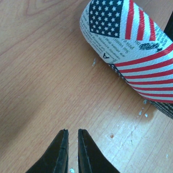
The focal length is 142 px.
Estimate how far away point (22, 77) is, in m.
0.14
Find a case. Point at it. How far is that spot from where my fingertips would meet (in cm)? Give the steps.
Where the fingertips would meet: pixel (73, 138), depth ≈ 9.5 cm
Case: pixel (137, 47), depth ≈ 10.5 cm
Forward = object depth - fingertip depth = 10.5 - 9.5 = 1.0 cm
Right of the fingertips ≈ 4.8 cm
Down from the fingertips ≈ -6.5 cm
Distance = √(forward² + right² + down²) = √(1.0² + 4.8² + (-6.5)²) = 8.1 cm
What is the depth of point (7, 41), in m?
0.14
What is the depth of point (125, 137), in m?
0.16
